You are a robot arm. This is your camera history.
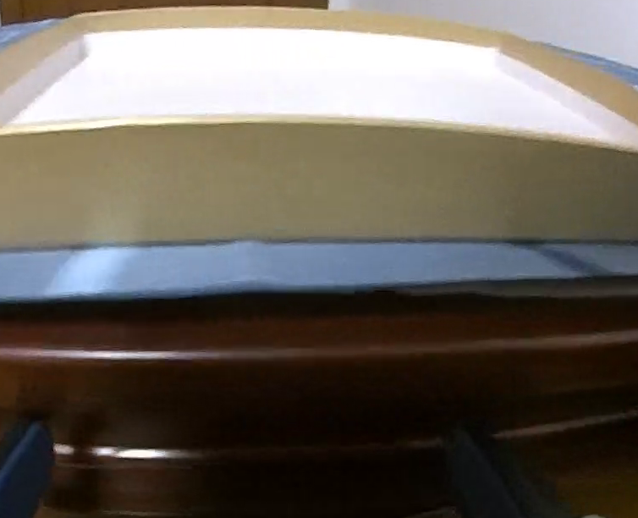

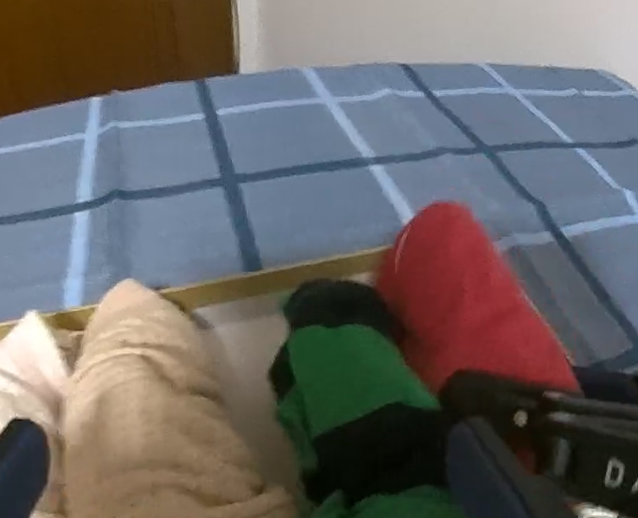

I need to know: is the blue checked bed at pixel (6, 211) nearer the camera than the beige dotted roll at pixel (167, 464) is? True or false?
False.

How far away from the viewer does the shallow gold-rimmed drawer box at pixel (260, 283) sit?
27.0 cm.

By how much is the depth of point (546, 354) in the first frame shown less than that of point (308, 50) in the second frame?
101.9 cm.

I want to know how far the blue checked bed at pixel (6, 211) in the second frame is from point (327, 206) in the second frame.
22.9 cm.

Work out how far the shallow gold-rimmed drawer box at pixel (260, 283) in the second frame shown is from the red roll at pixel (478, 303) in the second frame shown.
11.2 cm.

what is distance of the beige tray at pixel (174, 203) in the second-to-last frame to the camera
11.1 cm.

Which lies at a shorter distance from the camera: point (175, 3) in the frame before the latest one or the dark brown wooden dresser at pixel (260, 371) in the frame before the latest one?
The dark brown wooden dresser at pixel (260, 371) in the frame before the latest one.

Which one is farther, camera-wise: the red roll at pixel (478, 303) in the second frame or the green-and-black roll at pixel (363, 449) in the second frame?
The red roll.

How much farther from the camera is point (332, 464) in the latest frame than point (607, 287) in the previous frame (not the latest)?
4.8 cm.

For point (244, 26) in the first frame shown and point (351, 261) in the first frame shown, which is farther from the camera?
Point (244, 26) in the first frame shown.

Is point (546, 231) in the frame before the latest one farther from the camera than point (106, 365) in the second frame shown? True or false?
False.

